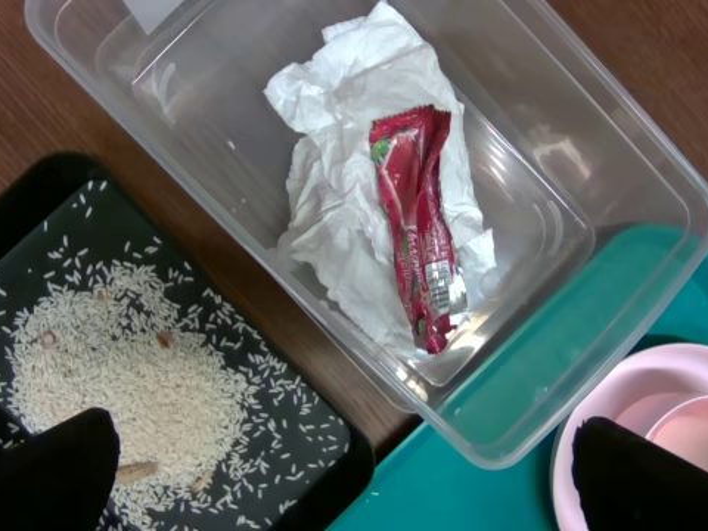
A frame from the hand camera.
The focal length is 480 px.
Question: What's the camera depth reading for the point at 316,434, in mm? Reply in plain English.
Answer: The camera is 322mm from the point at 316,434.

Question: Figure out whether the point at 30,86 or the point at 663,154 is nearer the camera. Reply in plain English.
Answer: The point at 663,154, I think.

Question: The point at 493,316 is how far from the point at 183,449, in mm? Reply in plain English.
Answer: About 226mm, straight-line.

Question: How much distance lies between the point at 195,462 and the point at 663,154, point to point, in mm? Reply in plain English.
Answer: Just about 327mm.

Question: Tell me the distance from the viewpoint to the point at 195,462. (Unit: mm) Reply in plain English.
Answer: Roughly 311mm from the viewpoint.

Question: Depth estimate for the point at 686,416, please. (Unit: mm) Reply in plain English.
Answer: 315mm or so.

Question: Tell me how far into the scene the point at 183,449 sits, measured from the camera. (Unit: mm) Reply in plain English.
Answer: Close to 310mm.

